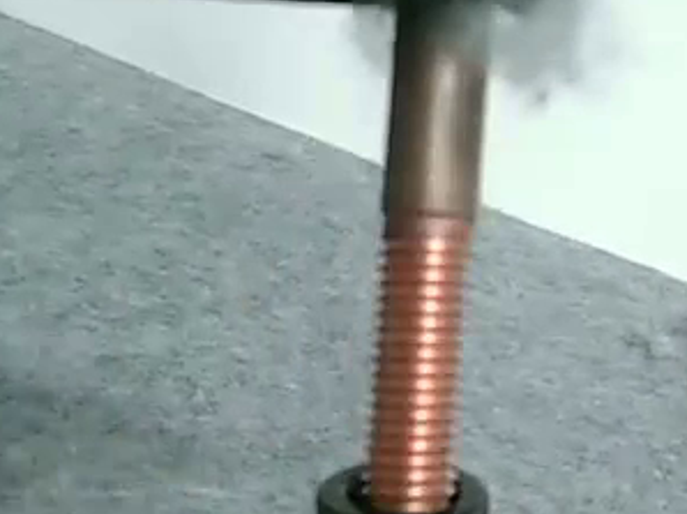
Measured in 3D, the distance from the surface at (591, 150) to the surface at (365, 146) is 10 cm.
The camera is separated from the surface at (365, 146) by 48 cm.
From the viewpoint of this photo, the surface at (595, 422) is 31 cm away.
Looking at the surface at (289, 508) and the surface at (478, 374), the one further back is the surface at (478, 374).
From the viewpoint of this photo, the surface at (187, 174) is 42 cm away.
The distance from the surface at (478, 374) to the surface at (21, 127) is 21 cm.
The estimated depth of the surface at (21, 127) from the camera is 43 cm.
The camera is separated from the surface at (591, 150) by 46 cm.
